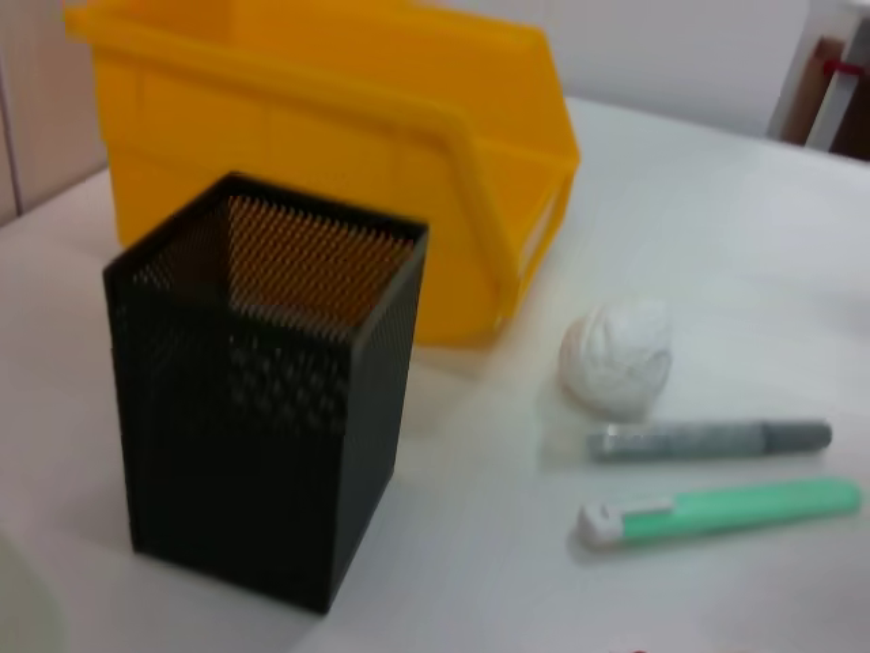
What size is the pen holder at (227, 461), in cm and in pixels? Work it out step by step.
Physical span ≈ 12.7 cm
Opposite edges: (196, 568), (296, 194)
Apparent span = √((296 − 196)² + (568 − 194)²) = 387 px
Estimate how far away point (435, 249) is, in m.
0.359
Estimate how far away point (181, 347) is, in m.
0.225
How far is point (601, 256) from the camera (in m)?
0.494
